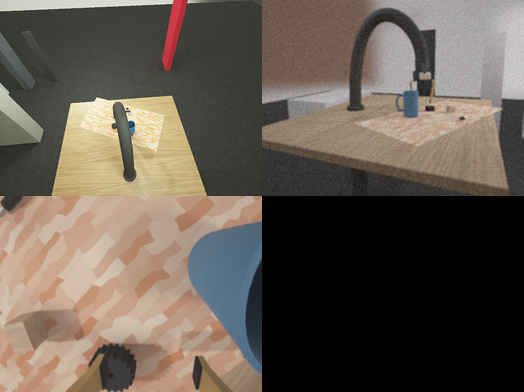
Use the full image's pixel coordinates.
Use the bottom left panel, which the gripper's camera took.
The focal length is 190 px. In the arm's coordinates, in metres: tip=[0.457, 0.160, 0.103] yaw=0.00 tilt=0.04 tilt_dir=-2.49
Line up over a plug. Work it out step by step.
Plug: pixel (10, 200)
Where the gripper would land: (152, 342)
Error right in the image ≈ -0.137 m
Error up in the image ≈ 0.145 m
Image right, in the arm's axes = (cos(yaw), sin(yaw)) = (cos(0.00), sin(0.00)) = (1.000, 0.000)
Image up, in the arm's axes = (-sin(yaw), cos(yaw)) = (0.000, 1.000)
Move = error right * image right + error up * image up = -0.137 * (1.000, 0.000) + 0.145 * (0.000, 1.000) = (-0.137, 0.145) m
Target = tip + move = (0.457, 0.160) + (-0.137, 0.145) = (0.320, 0.305) m
Distance to move = sqrt((-0.137)^2 + 0.145^2) = 0.199 m
Already lined up (within 0.02 m)? 0.199 >= 0.02, so no
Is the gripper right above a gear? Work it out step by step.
Gear: pixel (117, 366)
Where the gripper would land: (152, 342)
Error right in the image ≈ -0.031 m
Error up in the image ≈ -0.014 m
Image right, in the arm's axes = (cos(yaw), sin(yaw)) = (cos(0.00), sin(0.00)) = (1.000, 0.000)
Image up, in the arm's axes = (-sin(yaw), cos(yaw)) = (0.000, 1.000)
Move = error right * image right + error up * image up = -0.031 * (1.000, 0.000) + (-0.014) * (0.000, 1.000) = (-0.031, -0.014) m
Target = tip + move = (0.457, 0.160) + (-0.031, -0.014) = (0.426, 0.146) m
Distance to move = sqrt((-0.031)^2 + (-0.014)^2) = 0.034 m
Lined up (within 0.02 m)? 0.034 >= 0.02, so no
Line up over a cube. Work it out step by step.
Cube: pixel (26, 332)
Where the gripper would land: (152, 342)
Error right in the image ≈ -0.118 m
Error up in the image ≈ 0.018 m
Image right, in the arm's axes = (cos(yaw), sin(yaw)) = (cos(0.00), sin(0.00)) = (1.000, 0.000)
Image up, in the arm's axes = (-sin(yaw), cos(yaw)) = (0.000, 1.000)
Move = error right * image right + error up * image up = -0.118 * (1.000, 0.000) + 0.018 * (0.000, 1.000) = (-0.118, 0.018) m
Target = tip + move = (0.457, 0.160) + (-0.118, 0.018) = (0.339, 0.178) m
Distance to move = sqrt((-0.118)^2 + 0.018^2) = 0.119 m
Already lined up (within 0.02 m)? 0.119 >= 0.02, so no
